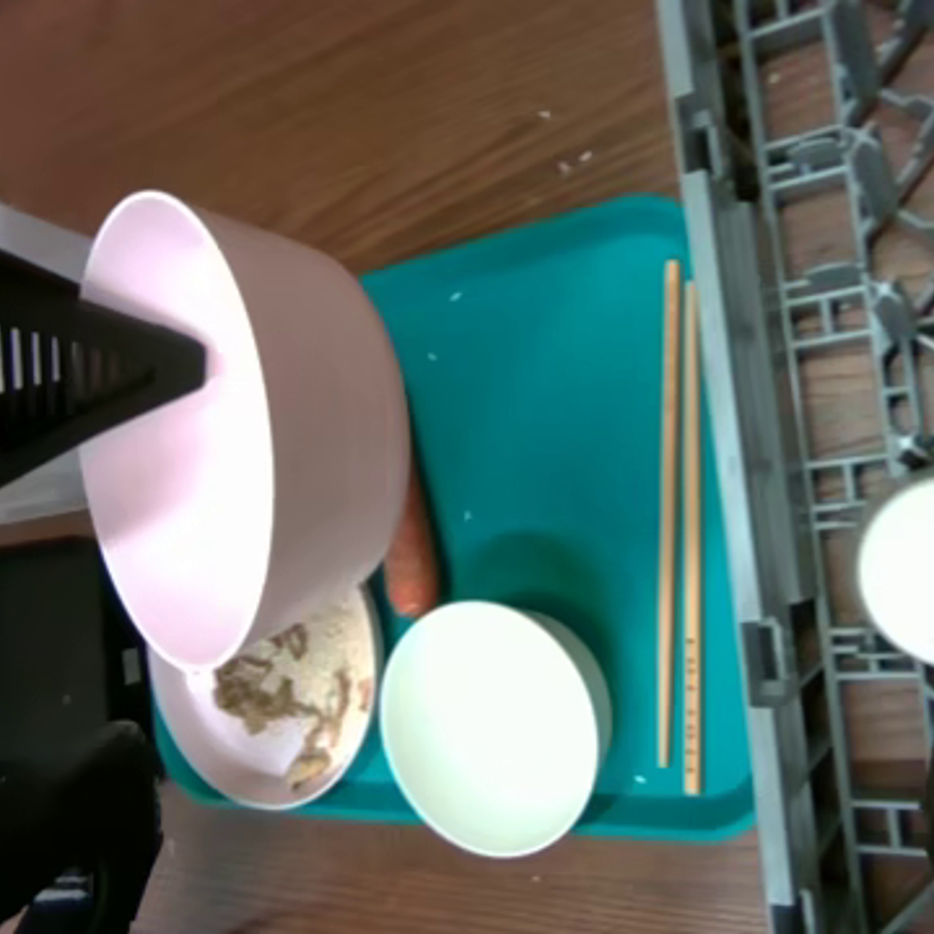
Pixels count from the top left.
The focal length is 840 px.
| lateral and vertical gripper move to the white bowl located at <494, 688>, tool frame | 0.03 metres to the left, 0.19 metres down |
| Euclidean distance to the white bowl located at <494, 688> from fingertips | 0.32 metres |
